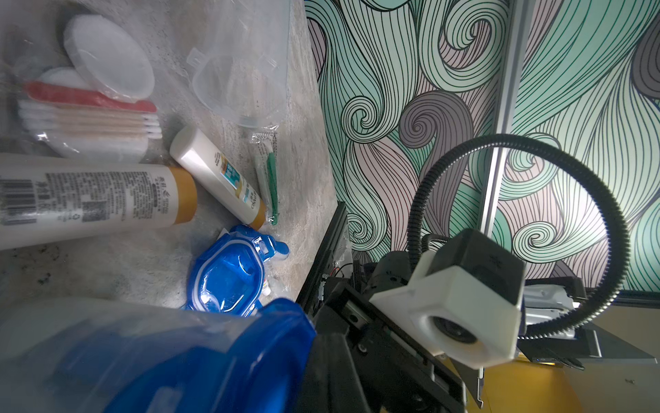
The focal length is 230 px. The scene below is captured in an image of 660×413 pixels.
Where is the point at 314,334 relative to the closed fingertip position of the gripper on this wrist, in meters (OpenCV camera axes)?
(-0.004, -0.003, 0.001)

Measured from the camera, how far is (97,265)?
0.133 metres

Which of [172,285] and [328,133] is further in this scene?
[328,133]

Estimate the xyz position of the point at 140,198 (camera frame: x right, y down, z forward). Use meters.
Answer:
(-0.106, -0.007, 0.133)

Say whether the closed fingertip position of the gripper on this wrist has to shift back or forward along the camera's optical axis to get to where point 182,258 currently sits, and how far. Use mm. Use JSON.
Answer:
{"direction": "forward", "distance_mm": 90}

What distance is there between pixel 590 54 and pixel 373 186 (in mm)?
506

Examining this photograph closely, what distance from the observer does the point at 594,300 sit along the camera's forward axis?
0.410 feet

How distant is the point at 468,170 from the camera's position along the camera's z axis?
624 mm

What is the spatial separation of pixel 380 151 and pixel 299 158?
1.108 feet

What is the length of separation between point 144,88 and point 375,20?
0.540m

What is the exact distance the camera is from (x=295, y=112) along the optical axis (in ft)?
1.213

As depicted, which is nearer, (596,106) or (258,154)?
(258,154)

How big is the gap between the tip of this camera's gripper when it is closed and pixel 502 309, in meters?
0.075

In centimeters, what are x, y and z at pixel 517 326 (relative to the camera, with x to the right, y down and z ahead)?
(8.1, 4.5, 9.7)

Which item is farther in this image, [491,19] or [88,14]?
[491,19]

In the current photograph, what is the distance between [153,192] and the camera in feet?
0.458

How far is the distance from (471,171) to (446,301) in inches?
25.25

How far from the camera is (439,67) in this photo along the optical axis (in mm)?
532

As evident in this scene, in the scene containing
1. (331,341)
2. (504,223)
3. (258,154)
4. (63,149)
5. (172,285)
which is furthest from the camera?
(504,223)

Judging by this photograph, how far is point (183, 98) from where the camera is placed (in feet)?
0.600

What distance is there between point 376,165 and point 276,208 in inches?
17.00

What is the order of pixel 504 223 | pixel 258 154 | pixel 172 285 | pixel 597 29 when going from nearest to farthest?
pixel 172 285
pixel 258 154
pixel 597 29
pixel 504 223

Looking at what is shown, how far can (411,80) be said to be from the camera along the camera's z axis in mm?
556

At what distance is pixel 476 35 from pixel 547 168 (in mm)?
347

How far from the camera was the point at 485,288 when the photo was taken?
0.324 ft

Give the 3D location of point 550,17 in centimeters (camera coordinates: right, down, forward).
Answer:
(44.4, -35.6, 45.5)

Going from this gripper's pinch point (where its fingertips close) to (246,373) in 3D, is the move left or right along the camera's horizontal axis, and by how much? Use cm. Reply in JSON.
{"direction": "left", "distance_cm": 2.5}
